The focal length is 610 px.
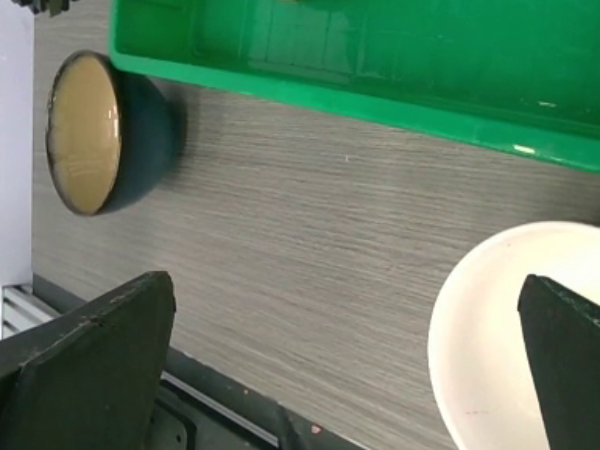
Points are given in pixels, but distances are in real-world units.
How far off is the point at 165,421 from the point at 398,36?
0.36 metres

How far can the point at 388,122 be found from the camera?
0.27 metres

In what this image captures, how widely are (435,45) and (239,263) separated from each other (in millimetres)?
214

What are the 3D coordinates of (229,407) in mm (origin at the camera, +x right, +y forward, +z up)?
(-55, 500, -147)

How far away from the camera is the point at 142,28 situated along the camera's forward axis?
1.450 ft

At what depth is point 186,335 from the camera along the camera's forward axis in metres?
0.50

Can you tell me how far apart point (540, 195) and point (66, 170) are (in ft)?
1.23

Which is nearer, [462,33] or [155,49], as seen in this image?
[462,33]

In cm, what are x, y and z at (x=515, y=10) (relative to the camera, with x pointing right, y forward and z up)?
(10.3, 28.1, 10.3)

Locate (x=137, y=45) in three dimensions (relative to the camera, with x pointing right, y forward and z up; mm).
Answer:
(-114, 443, 128)

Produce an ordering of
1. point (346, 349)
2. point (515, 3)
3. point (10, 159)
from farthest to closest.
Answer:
point (10, 159) → point (346, 349) → point (515, 3)

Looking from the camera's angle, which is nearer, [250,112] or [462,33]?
[462,33]

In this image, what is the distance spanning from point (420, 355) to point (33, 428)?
0.890ft

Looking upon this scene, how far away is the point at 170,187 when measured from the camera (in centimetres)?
50.5

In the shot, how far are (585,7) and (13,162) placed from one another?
0.69m

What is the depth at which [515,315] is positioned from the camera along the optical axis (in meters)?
0.27

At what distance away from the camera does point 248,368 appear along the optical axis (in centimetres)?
44.8

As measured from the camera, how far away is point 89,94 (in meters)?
0.47

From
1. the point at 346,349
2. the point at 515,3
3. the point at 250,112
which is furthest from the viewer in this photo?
the point at 250,112

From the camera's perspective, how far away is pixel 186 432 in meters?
0.50

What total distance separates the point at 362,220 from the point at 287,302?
0.09m

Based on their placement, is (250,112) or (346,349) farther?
(250,112)

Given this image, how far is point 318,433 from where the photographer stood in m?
0.42
